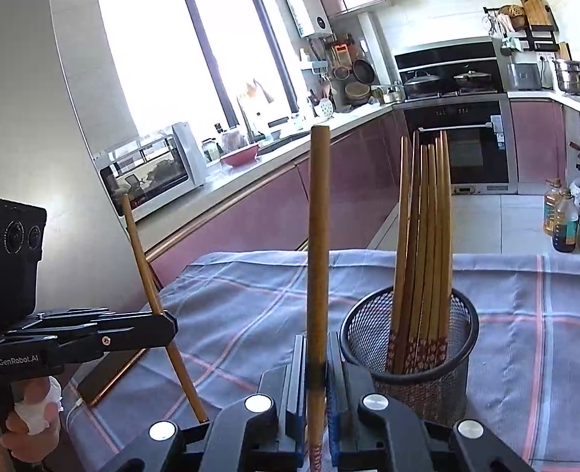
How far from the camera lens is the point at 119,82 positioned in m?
1.12

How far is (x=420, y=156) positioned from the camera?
0.661 feet

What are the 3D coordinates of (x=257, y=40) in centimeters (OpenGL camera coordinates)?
(-27.5, 151.1, -202.5)

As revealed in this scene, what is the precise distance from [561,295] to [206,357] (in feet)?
1.37

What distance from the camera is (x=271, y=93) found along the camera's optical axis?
84.54 inches

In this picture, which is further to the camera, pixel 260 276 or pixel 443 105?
pixel 443 105

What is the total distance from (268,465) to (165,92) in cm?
174.7

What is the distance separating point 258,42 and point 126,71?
117.1 centimetres

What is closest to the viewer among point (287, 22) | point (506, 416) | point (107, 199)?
point (506, 416)

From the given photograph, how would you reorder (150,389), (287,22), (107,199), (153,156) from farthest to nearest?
(287,22), (153,156), (107,199), (150,389)

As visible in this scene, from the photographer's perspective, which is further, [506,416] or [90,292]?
[90,292]

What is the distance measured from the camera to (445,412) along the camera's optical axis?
0.519 ft

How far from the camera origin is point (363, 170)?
1722mm

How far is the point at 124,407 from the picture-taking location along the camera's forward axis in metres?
0.31

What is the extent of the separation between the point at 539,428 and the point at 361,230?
1569 mm

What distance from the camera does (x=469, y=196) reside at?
2.06m

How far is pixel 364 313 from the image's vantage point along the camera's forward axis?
20.6 cm

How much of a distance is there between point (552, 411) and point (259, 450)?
231mm

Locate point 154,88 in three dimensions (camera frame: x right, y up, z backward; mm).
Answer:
(-717, 788, -1379)

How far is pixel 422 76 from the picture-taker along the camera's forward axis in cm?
207.9

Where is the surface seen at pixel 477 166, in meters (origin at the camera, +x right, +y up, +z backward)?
(1.370, 0.555, -1.945)

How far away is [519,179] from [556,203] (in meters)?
0.66

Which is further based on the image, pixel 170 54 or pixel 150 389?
pixel 170 54
